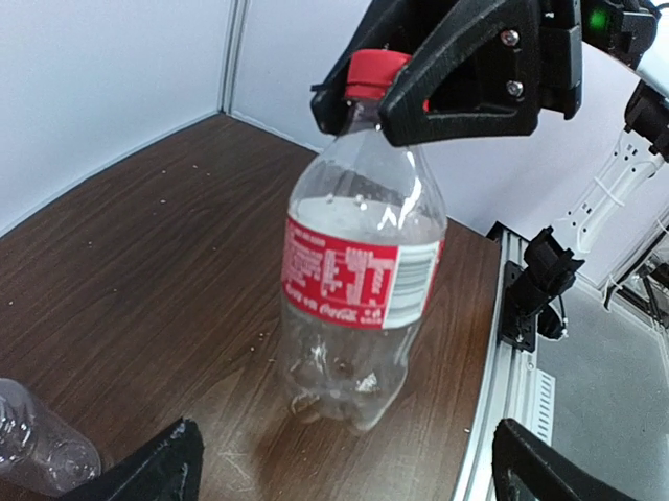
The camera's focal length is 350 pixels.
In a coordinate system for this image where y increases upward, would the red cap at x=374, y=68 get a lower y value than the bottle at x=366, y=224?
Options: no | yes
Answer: no
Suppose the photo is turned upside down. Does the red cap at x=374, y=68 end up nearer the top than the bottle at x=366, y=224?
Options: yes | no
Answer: no
